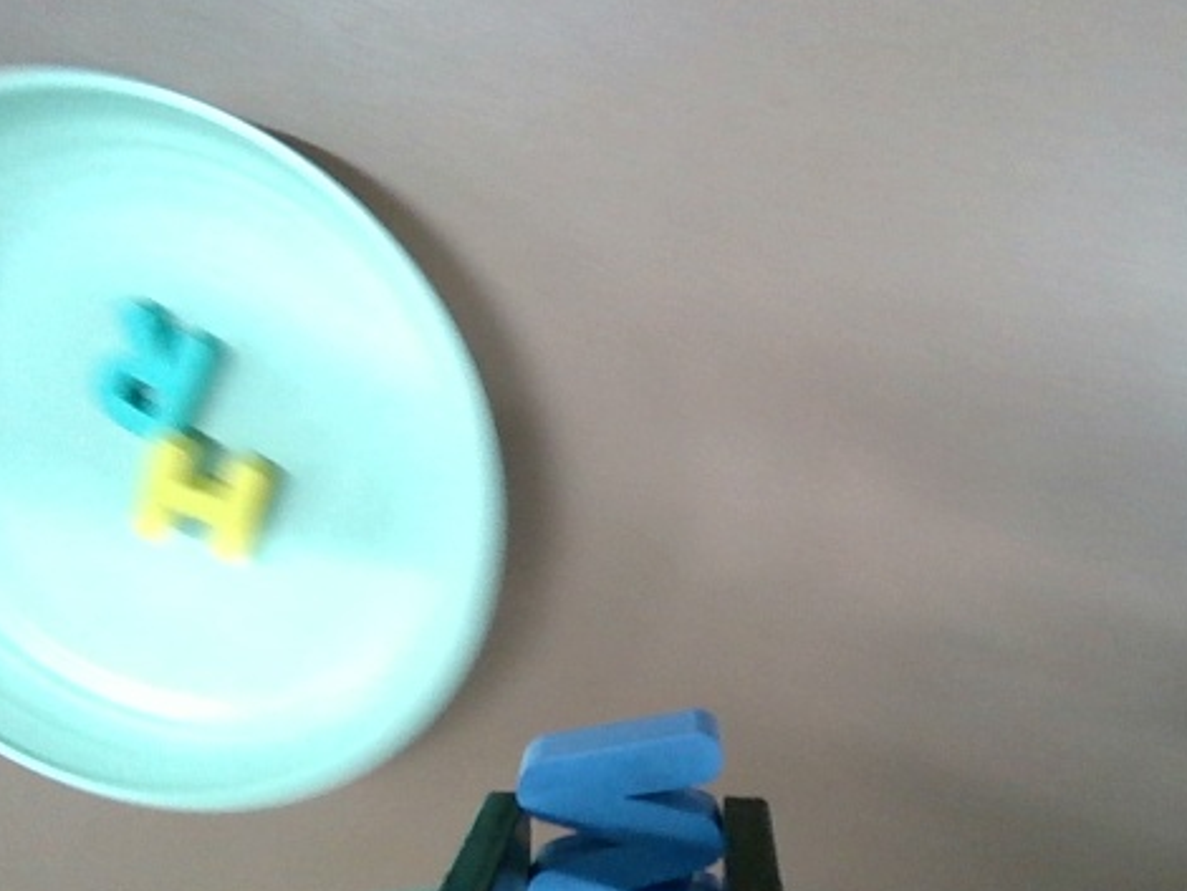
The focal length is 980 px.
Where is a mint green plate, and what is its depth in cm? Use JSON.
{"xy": [157, 675], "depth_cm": 29.7}
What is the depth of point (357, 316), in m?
0.259
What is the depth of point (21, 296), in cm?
26.4
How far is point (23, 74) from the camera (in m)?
0.225
